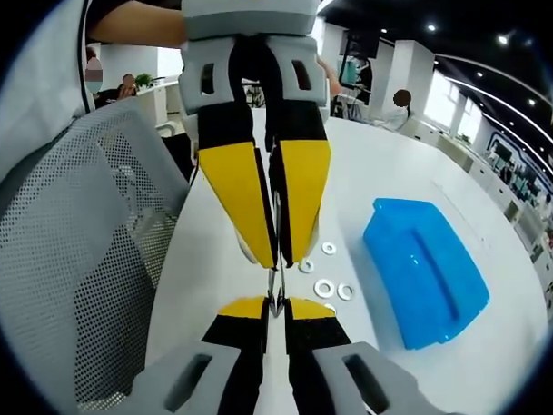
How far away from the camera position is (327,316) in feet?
0.264

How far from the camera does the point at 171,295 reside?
14.0 centimetres

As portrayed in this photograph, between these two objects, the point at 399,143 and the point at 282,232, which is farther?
the point at 399,143

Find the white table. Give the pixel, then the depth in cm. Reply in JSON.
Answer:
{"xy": [214, 290], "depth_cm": 15.3}

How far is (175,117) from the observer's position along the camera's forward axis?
3.045m

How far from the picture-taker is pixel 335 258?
19.5cm

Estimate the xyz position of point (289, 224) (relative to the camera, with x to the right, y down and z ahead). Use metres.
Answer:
(0.004, 0.006, 0.068)

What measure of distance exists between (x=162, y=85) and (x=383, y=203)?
368.1 centimetres

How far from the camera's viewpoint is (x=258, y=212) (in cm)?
6.6

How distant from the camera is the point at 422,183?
1.234 ft

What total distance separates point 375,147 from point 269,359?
58.1 centimetres

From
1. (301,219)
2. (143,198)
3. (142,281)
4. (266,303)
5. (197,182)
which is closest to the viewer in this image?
(301,219)

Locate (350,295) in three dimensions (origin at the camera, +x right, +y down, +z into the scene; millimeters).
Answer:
(71, 84, 160)

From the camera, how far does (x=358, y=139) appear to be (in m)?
0.537

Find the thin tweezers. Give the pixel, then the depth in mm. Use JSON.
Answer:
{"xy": [277, 309], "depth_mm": 116}

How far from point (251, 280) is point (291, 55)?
175 millimetres

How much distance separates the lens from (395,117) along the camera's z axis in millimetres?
1743

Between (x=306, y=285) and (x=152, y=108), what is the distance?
136.33 inches

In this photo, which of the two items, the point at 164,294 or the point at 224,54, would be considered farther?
the point at 164,294
